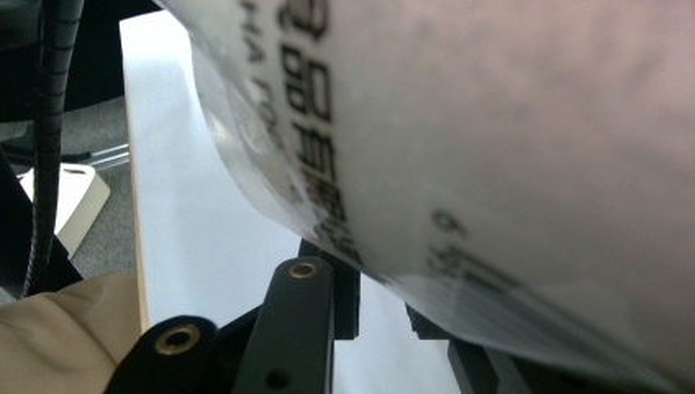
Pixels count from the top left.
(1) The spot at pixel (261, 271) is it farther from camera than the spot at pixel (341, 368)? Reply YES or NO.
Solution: YES
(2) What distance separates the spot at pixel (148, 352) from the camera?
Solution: 0.058 m
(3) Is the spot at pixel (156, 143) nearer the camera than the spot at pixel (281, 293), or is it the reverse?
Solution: the spot at pixel (281, 293)
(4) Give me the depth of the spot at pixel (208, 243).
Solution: 0.180 m
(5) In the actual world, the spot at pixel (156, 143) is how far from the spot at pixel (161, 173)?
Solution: 0.026 m
